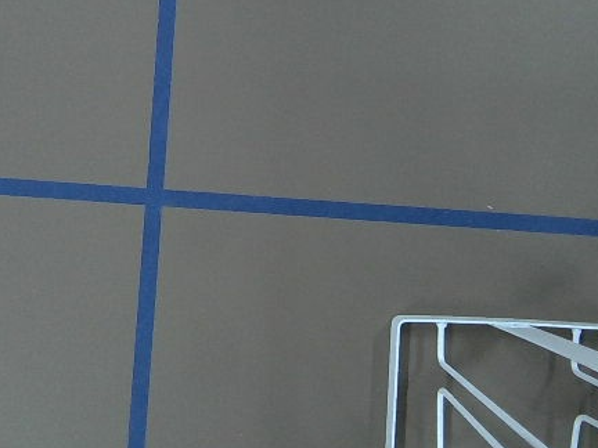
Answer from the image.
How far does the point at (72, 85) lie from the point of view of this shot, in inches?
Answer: It's about 14.2 inches away.
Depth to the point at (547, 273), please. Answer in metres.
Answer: About 0.393 metres from the camera.
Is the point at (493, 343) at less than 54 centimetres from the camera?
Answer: Yes
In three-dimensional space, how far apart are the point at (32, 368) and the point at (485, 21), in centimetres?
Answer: It comes to 33.2 centimetres.
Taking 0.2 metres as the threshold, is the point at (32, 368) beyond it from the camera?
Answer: Yes
